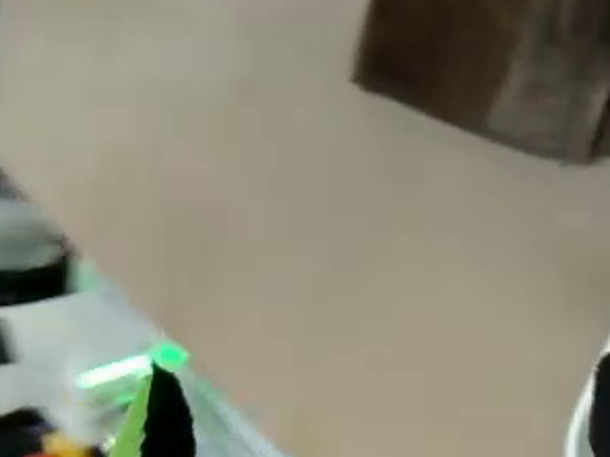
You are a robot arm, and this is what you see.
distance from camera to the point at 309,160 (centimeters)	46
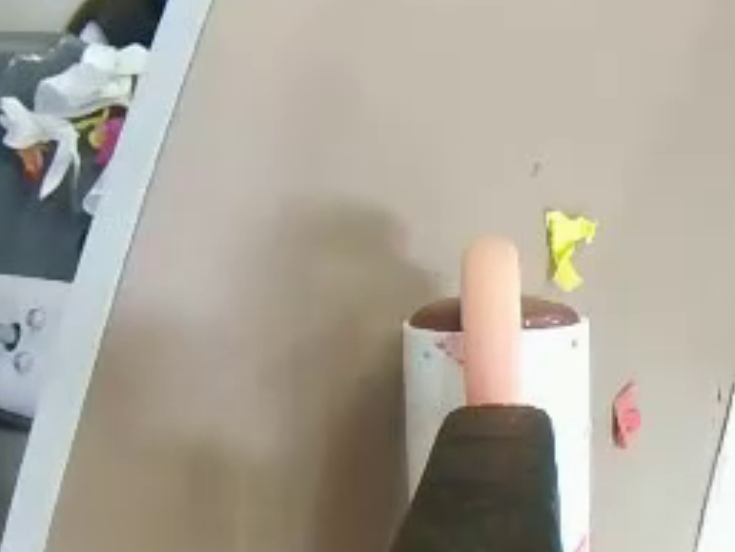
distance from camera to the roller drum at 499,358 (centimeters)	19
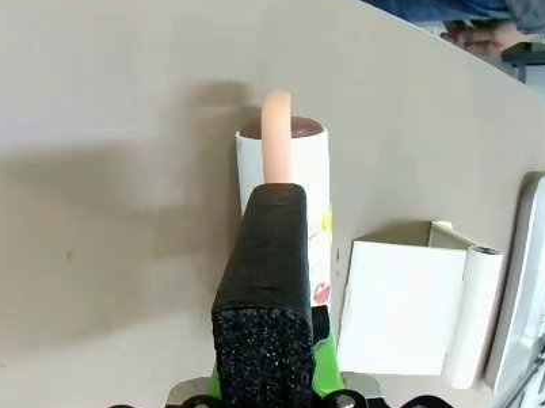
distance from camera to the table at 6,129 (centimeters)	16
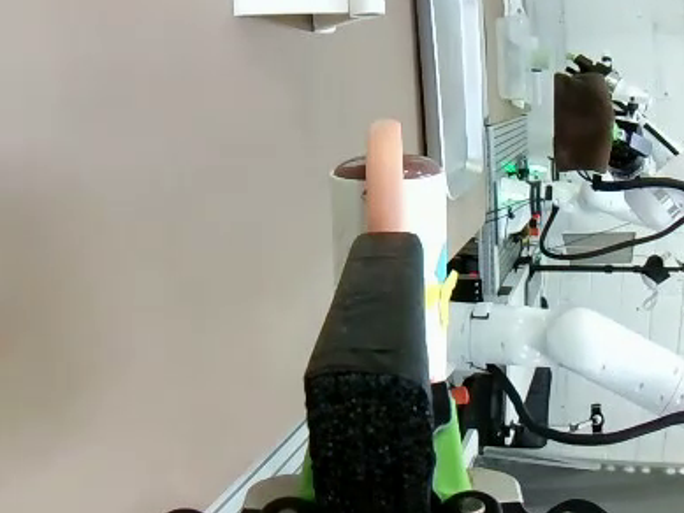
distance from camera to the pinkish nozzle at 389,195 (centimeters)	20
